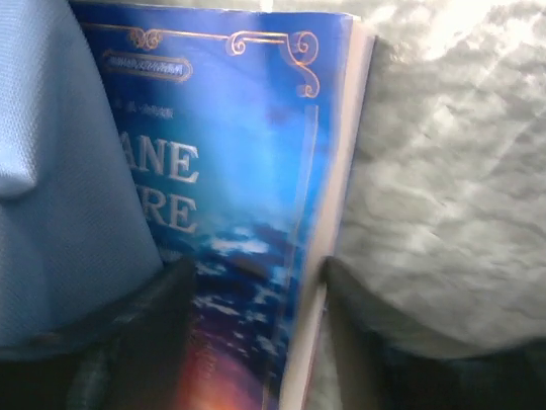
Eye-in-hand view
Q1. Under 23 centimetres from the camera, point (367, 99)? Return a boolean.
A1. True

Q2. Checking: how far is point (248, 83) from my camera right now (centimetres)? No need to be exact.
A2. Around 14 centimetres.

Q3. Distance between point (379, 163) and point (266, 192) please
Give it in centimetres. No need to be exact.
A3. Around 4 centimetres.

